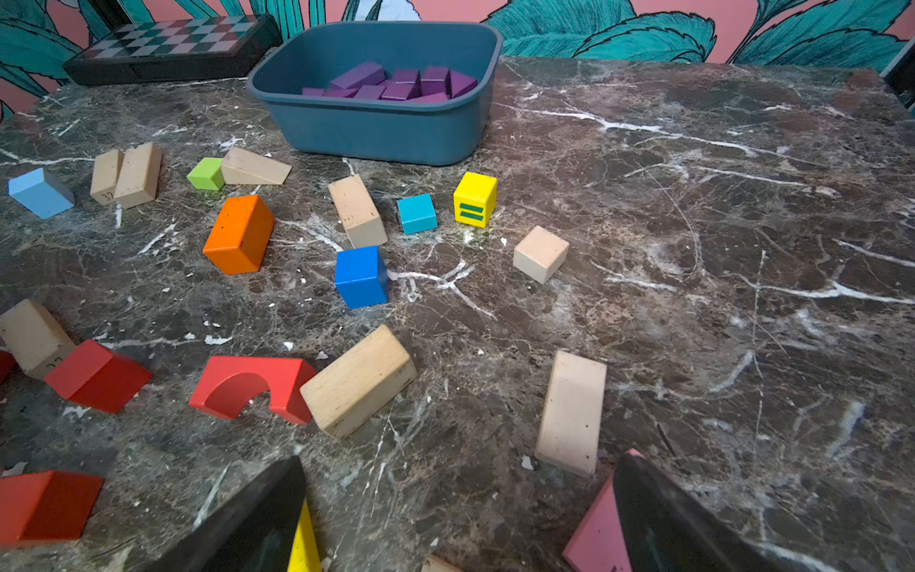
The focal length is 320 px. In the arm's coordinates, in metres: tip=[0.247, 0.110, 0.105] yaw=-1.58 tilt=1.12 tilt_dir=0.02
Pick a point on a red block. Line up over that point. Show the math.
Red block: pixel (96, 378)
Where the gripper would land: (465, 513)
Gap right in the picture ~ -0.228 m
Gap up in the picture ~ 0.064 m
Picture right, in the arm's axes = (cos(yaw), sin(yaw)) = (cos(-1.58), sin(-1.58)) = (-0.009, -1.000)
Picture up, in the arm's axes = (-sin(yaw), cos(yaw)) = (1.000, -0.009)
Move = gap right * picture right + gap up * picture up = -0.228 * (-0.009, -1.000) + 0.064 * (1.000, -0.009) = (0.066, 0.227) m
Goal = tip + move = (0.247, 0.110) + (0.066, 0.227) = (0.313, 0.337) m
Length of the move = sqrt(0.066**2 + 0.227**2) = 0.236 m
Lined up before moving (within 0.02 m)? 0.236 >= 0.02, so no
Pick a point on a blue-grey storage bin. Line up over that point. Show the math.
Blue-grey storage bin: pixel (430, 134)
Where the gripper would land: (465, 513)
Gap right in the picture ~ -0.025 m
Gap up in the picture ~ 0.269 m
Picture right, in the arm's axes = (cos(yaw), sin(yaw)) = (cos(-1.58), sin(-1.58)) = (-0.009, -1.000)
Picture up, in the arm's axes = (-sin(yaw), cos(yaw)) = (1.000, -0.009)
Move = gap right * picture right + gap up * picture up = -0.025 * (-0.009, -1.000) + 0.269 * (1.000, -0.009) = (0.269, 0.023) m
Goal = tip + move = (0.247, 0.110) + (0.269, 0.023) = (0.516, 0.133) m
Length of the move = sqrt(0.269**2 + 0.023**2) = 0.270 m
Lined up before moving (within 0.02 m)? 0.270 >= 0.02, so no
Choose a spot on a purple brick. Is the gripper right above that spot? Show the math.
Purple brick: pixel (459, 82)
Where the gripper would land: (465, 513)
Gap right in the picture ~ 0.002 m
Gap up in the picture ~ 0.370 m
Picture right, in the arm's axes = (cos(yaw), sin(yaw)) = (cos(-1.58), sin(-1.58)) = (-0.009, -1.000)
Picture up, in the arm's axes = (-sin(yaw), cos(yaw)) = (1.000, -0.009)
Move = gap right * picture right + gap up * picture up = 0.002 * (-0.009, -1.000) + 0.370 * (1.000, -0.009) = (0.370, -0.005) m
Goal = tip + move = (0.247, 0.110) + (0.370, -0.005) = (0.617, 0.105) m
Length of the move = sqrt(0.370**2 + (-0.005)**2) = 0.370 m
Lined up (within 0.02 m)? 0.370 >= 0.02, so no
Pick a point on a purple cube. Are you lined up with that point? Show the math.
Purple cube: pixel (367, 74)
Where the gripper would land: (465, 513)
Gap right in the picture ~ -0.108 m
Gap up in the picture ~ 0.408 m
Picture right, in the arm's axes = (cos(yaw), sin(yaw)) = (cos(-1.58), sin(-1.58)) = (-0.009, -1.000)
Picture up, in the arm's axes = (-sin(yaw), cos(yaw)) = (1.000, -0.009)
Move = gap right * picture right + gap up * picture up = -0.108 * (-0.009, -1.000) + 0.408 * (1.000, -0.009) = (0.409, 0.104) m
Goal = tip + move = (0.247, 0.110) + (0.409, 0.104) = (0.656, 0.214) m
Length of the move = sqrt(0.409**2 + 0.104**2) = 0.422 m
Lined up (within 0.02 m)? 0.422 >= 0.02, so no
